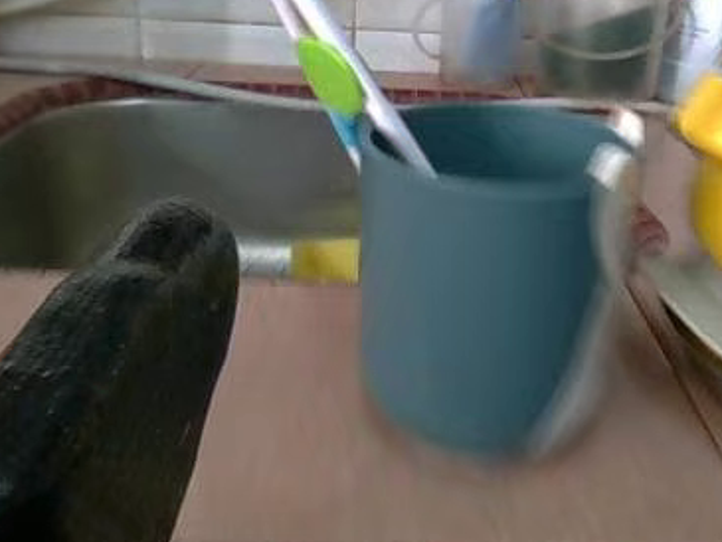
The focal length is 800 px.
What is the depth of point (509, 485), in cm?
23.1
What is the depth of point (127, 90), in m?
0.632
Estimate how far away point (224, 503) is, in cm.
21.9
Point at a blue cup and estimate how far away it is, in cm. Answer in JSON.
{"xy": [487, 270], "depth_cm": 20.8}
